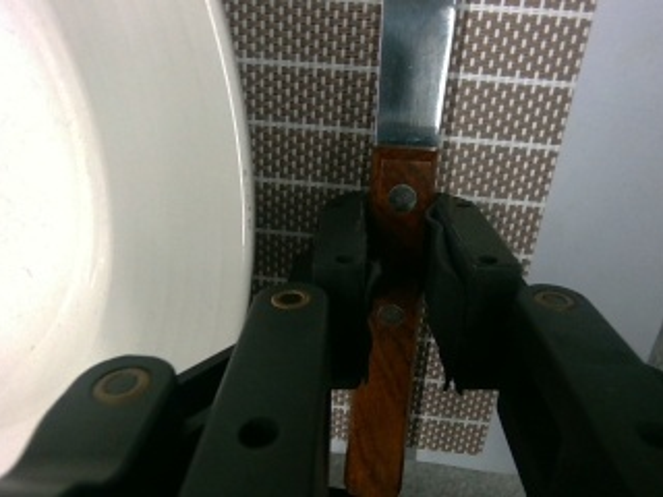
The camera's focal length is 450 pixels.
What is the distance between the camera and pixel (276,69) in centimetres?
9.5cm
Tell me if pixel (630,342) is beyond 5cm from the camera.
yep
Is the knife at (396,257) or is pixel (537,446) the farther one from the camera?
the knife at (396,257)
